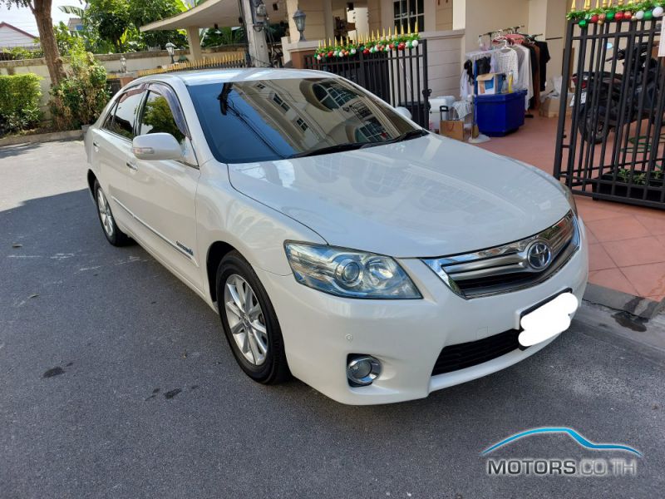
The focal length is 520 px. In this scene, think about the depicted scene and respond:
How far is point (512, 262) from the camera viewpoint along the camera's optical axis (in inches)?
89.7

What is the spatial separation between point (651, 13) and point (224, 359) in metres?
4.18

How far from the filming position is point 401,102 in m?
8.79

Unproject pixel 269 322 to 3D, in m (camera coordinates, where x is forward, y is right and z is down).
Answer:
(2.45, -0.30, 0.34)

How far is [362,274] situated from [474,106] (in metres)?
7.30

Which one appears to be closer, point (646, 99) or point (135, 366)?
point (135, 366)

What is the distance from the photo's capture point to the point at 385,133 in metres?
3.57

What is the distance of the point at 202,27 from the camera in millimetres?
22234

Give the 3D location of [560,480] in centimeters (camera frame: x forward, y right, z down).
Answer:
(214, 94, 95)

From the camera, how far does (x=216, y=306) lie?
3.07m

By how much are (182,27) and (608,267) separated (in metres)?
20.6

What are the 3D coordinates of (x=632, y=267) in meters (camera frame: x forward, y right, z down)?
(3.75, 2.17, 0.13)

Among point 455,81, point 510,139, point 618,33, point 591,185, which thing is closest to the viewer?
point 618,33

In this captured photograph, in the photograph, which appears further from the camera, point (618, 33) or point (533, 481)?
point (618, 33)

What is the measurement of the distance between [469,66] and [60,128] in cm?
1235

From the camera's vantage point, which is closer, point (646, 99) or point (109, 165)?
point (109, 165)

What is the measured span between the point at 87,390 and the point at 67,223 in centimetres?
396

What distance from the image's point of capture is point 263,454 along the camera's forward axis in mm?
2377

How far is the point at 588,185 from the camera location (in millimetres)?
5656

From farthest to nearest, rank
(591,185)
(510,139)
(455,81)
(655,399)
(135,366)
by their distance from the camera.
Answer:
(455,81) → (510,139) → (591,185) → (135,366) → (655,399)

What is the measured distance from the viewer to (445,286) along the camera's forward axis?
2.15 m

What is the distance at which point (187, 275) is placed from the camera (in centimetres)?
334

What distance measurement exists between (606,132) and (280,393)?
3.92 m
